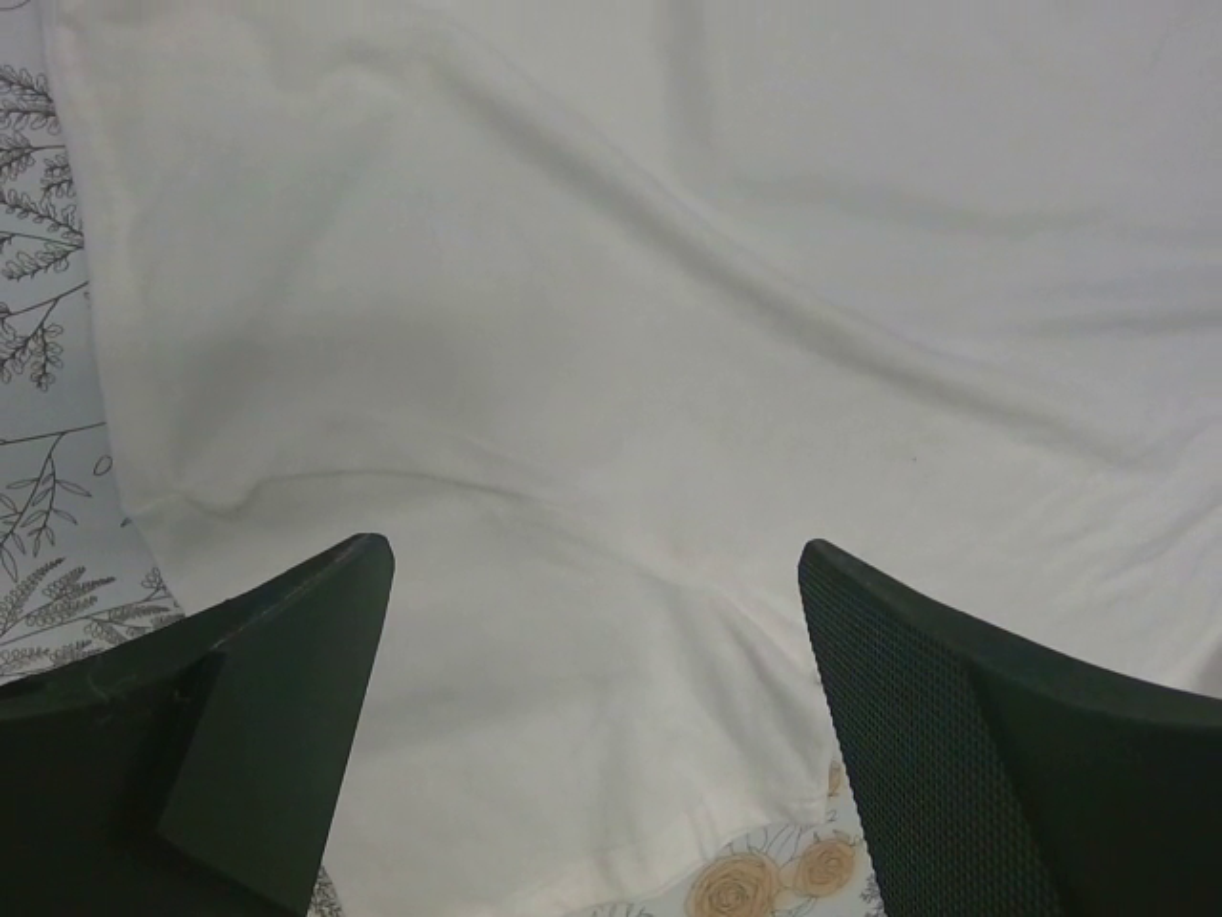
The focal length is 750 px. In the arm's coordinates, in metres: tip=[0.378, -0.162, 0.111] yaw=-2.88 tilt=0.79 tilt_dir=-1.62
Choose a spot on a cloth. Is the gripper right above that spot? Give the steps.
Cloth: at (604, 304)
Going straight down, the gripper lands at: (506, 483)
Gap right in the image: about 0.032 m
Gap up in the image: about 0.057 m
Image right, in the arm's axes = (cos(yaw), sin(yaw)) = (cos(-2.88), sin(-2.88)) = (-0.966, -0.259)
Image up, in the arm's axes = (-sin(yaw), cos(yaw)) = (0.259, -0.966)
Move = gap right * image right + gap up * image up = 0.032 * (-0.966, -0.259) + 0.057 * (0.259, -0.966) = (-0.016, -0.063) m
Target = tip + move = (0.378, -0.162) + (-0.016, -0.063) = (0.362, -0.225) m
Distance to move = sqrt((-0.016)^2 + (-0.063)^2) = 0.065 m
Lined up (within 0.02 m)? 0.065 >= 0.02, so no
